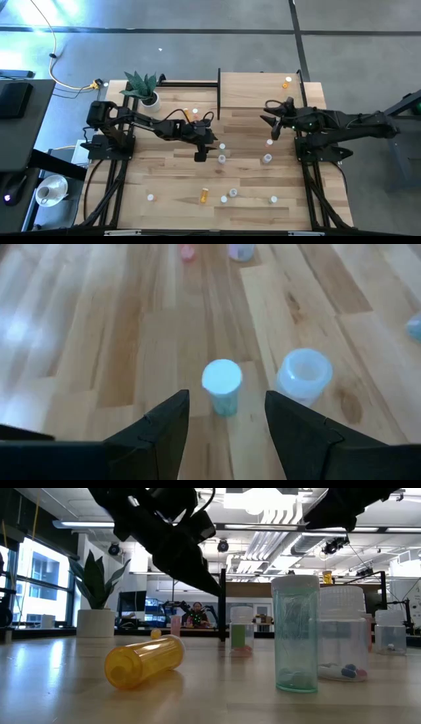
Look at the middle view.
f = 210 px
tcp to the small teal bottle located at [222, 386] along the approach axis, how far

In the pointing direction, the distance still to close between the jaws and the small teal bottle located at [222, 386] is 3 cm.

